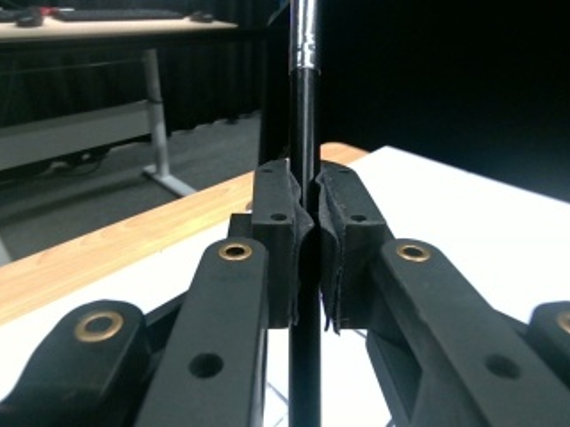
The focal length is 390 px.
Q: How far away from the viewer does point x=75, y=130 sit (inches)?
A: 61.0 in
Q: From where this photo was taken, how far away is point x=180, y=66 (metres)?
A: 2.291 m
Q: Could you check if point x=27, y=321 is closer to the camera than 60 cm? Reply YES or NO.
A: YES
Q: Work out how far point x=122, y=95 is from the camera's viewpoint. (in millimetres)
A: 1704 mm
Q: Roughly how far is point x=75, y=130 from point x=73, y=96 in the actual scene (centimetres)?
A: 13.9 cm
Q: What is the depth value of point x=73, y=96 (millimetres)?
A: 1549 mm
